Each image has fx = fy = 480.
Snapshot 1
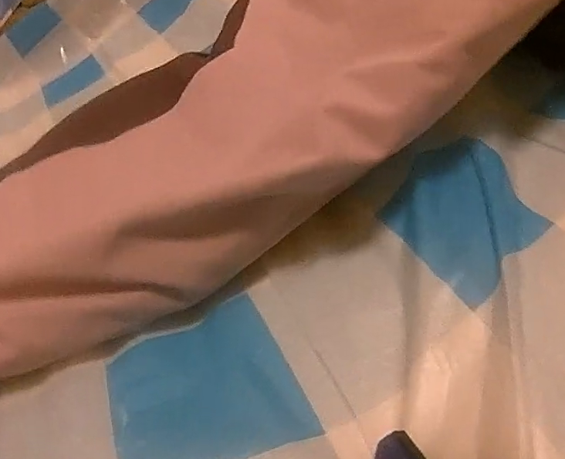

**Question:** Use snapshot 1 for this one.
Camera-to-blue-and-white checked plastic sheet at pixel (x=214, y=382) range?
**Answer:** 0.133 metres

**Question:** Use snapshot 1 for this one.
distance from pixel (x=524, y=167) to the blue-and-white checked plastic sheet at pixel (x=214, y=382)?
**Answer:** 0.140 metres

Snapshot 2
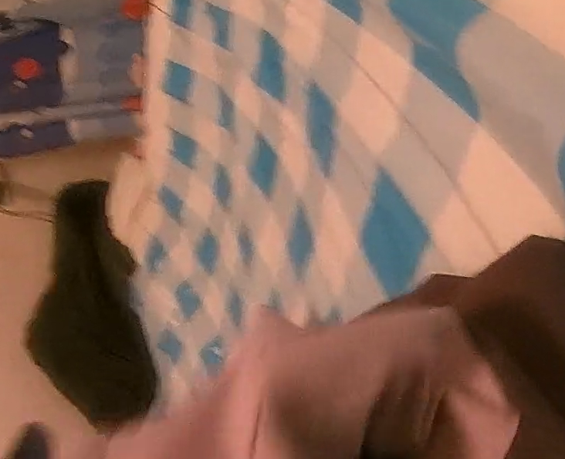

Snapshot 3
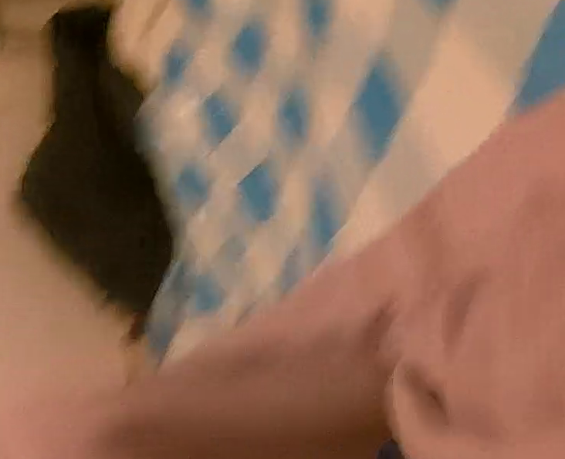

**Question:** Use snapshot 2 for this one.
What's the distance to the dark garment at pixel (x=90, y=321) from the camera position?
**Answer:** 0.928 metres

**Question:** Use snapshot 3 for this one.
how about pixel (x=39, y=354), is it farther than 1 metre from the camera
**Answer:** no

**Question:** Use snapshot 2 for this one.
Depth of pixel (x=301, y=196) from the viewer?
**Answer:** 0.379 metres

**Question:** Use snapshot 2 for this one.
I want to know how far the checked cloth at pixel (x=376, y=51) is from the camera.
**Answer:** 0.245 metres

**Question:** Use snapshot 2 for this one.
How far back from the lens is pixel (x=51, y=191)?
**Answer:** 1.156 metres

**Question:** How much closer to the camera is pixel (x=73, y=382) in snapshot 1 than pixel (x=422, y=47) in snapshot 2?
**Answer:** 0.057 metres

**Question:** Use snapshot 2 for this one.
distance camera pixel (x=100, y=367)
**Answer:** 0.924 metres

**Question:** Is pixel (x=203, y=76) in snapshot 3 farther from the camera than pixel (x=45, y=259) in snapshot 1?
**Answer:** yes

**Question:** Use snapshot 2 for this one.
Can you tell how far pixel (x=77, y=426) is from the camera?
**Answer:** 0.984 metres

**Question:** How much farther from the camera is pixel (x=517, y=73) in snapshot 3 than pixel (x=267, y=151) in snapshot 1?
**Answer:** 0.023 metres

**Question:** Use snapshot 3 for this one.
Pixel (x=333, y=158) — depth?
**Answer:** 0.350 metres

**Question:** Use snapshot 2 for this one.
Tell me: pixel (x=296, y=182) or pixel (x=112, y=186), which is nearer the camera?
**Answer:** pixel (x=296, y=182)

